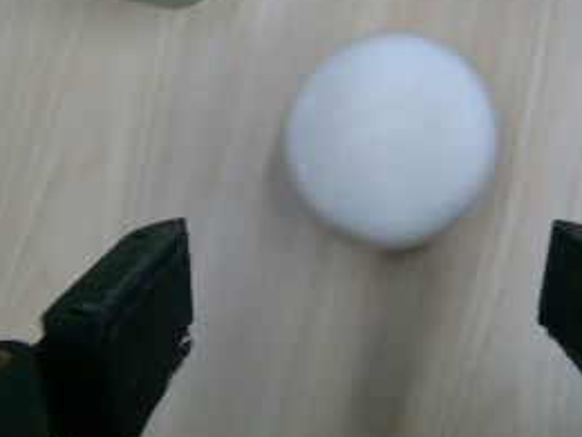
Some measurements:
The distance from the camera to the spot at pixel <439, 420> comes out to 16.7 centimetres.
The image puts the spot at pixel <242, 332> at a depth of 18.5 centimetres.
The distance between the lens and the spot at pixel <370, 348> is 17.4 centimetres.
